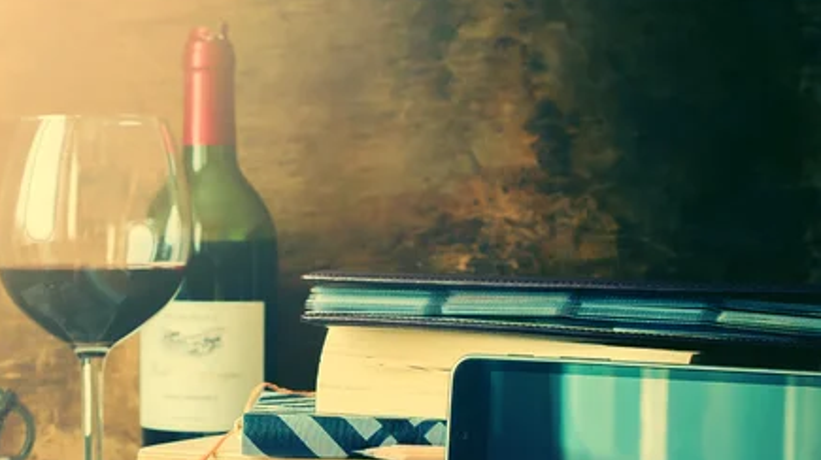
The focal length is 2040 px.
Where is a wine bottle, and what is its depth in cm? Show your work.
Pixel: (216, 272)
Endpoints: (204, 434), (223, 27)
Apparent size = √((223 − 204)² + (434 − 27)²) = 407 px
True size ≈ 21.6 cm
Depth = focal length × true size ÷ apparent size = 2040 × 21.6 ÷ 407 = 108.3 cm
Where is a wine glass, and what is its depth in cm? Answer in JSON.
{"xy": [91, 247], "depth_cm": 99.5}
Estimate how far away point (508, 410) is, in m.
0.831
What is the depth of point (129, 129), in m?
1.002
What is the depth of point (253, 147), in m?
1.163
